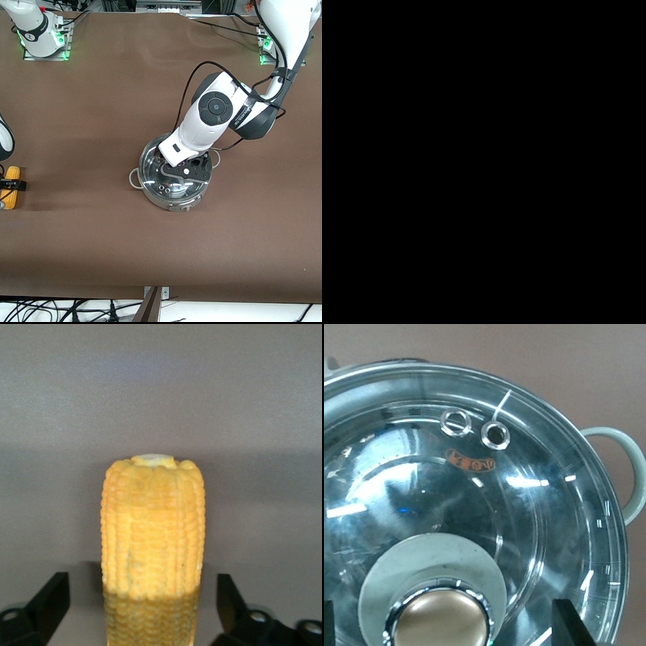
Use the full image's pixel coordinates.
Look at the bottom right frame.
What tool-frame translation puts the tip on the tan knob at x=441, y=631 (cm)? Tell me briefly.
Answer:
That's 0.0 centimetres to the left, 0.5 centimetres down and 1.0 centimetres back.
